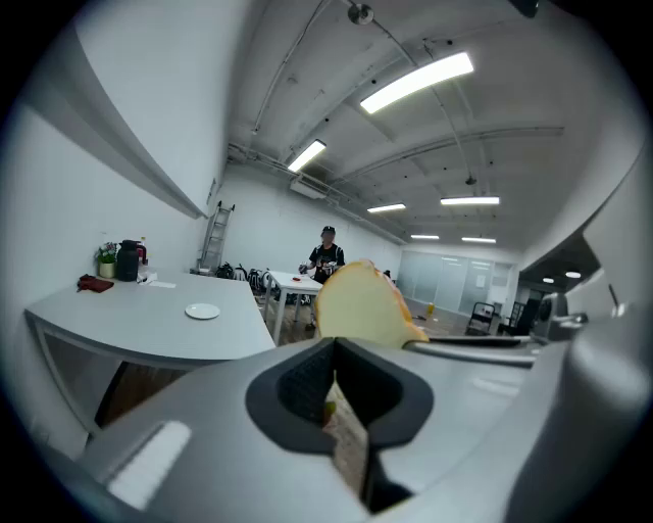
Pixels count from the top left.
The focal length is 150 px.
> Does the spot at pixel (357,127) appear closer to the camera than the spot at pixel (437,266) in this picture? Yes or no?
yes
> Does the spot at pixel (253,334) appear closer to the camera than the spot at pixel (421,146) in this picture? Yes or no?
yes
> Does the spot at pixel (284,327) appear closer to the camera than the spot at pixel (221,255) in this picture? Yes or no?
yes
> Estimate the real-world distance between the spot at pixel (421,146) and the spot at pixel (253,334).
The distance is about 11.2 feet.
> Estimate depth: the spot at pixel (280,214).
The spot at pixel (280,214) sits about 12.7 feet away.
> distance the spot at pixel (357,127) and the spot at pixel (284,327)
It's about 10.9 feet.
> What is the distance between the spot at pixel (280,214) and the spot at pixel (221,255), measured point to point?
roughly 5.9 feet
